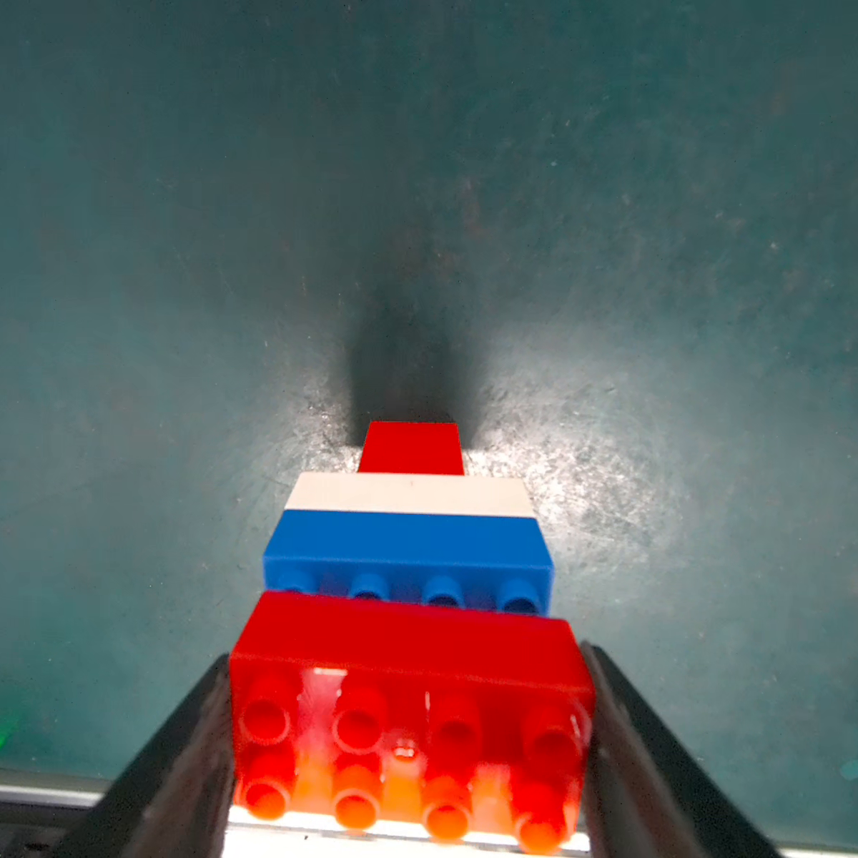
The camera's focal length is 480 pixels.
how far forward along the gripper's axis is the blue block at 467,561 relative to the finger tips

Roughly 15 millimetres.

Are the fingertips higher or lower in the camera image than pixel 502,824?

The fingertips are higher in the camera image.

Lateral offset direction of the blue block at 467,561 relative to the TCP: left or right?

That's right.

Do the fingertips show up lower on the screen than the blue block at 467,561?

Yes.

